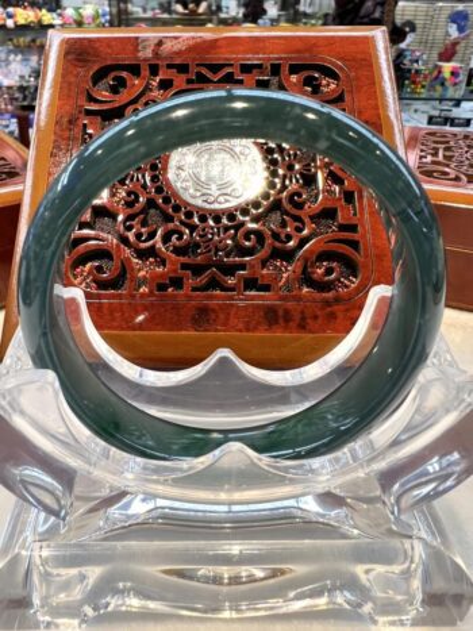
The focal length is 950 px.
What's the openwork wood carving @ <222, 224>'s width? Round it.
That'd be about 8 centimetres.

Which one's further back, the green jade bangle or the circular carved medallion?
The circular carved medallion is more distant.

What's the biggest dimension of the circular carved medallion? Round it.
Estimated 3 centimetres.

